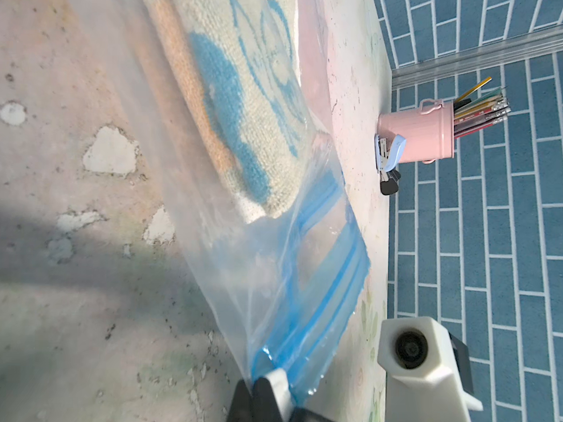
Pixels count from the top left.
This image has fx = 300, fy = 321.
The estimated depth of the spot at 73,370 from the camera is 4 in.
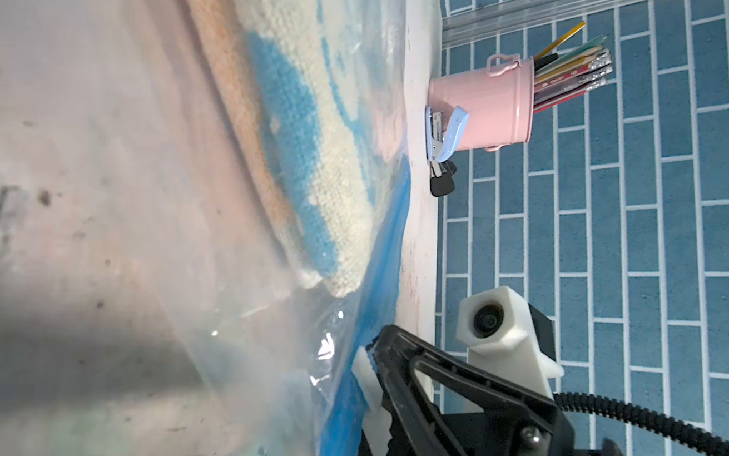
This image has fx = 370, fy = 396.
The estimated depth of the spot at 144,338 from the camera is 3 in.
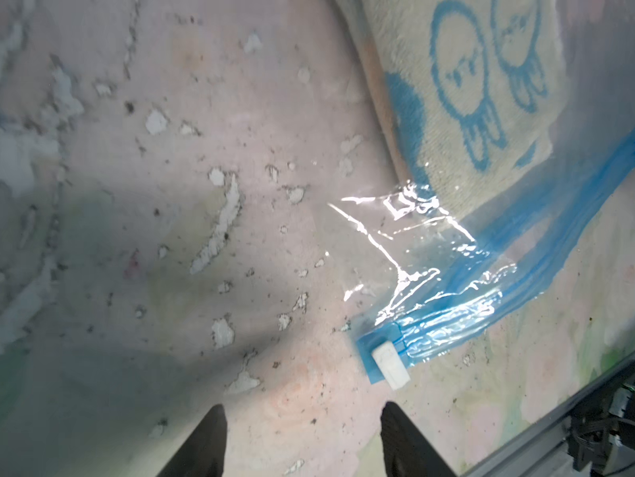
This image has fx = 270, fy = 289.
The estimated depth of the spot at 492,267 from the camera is 8 in.
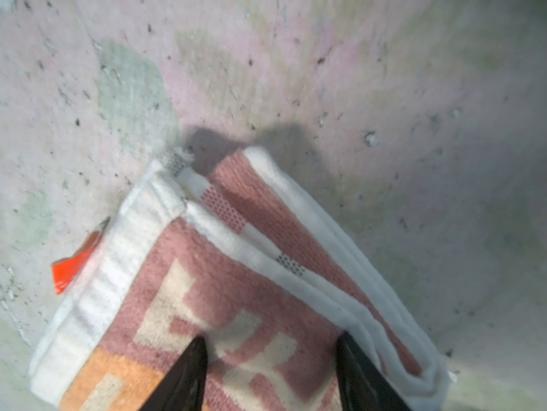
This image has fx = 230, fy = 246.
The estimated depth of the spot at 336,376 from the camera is 3 in.
